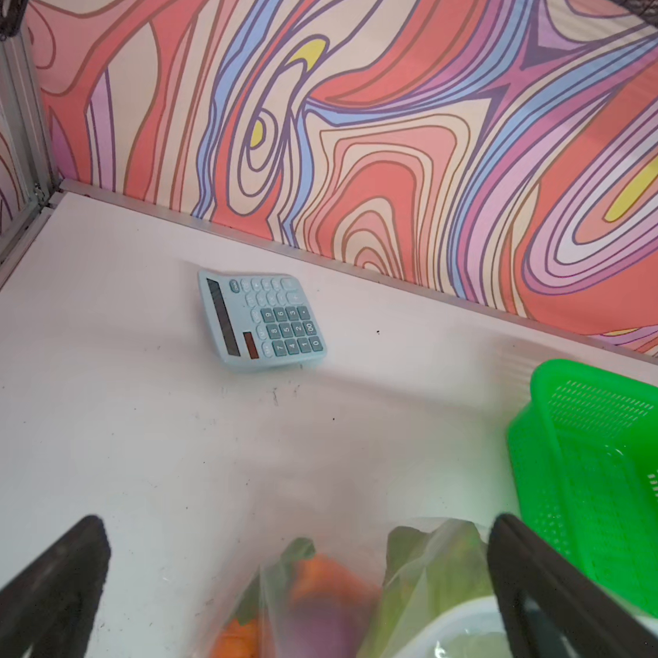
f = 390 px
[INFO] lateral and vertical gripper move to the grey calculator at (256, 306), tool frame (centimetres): 4.3 left; 11.4 down
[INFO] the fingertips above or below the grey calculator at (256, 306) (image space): below
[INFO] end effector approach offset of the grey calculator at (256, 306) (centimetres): 36.7
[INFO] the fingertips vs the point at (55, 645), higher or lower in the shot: higher
